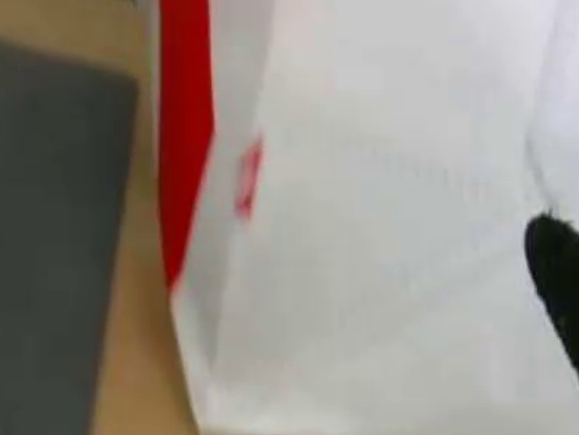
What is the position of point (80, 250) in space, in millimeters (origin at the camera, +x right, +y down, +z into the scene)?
(-110, 13, 343)

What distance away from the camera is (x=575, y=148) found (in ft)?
0.787

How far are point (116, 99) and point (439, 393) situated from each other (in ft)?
1.140

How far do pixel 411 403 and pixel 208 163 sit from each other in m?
0.101

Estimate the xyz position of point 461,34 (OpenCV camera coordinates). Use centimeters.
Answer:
(5.4, -4.4, 22.7)

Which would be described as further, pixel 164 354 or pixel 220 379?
pixel 164 354

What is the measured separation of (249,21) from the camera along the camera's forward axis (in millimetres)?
228

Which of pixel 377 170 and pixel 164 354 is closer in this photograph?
pixel 377 170

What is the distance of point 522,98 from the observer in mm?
234

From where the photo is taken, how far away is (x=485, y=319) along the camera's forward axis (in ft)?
0.831

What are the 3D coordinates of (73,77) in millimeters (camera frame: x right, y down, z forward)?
(-176, -85, 533)

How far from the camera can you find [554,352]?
260 millimetres

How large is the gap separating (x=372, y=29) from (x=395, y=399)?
10.3 centimetres

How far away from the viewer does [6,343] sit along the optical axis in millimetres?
270

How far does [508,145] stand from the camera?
23.7 centimetres

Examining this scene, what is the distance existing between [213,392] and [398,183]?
3.49 inches

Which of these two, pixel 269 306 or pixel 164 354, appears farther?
pixel 164 354

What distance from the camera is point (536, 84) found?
0.233 meters

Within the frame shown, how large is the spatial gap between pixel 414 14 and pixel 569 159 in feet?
0.217

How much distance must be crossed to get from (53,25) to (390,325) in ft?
1.619

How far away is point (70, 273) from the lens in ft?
1.065
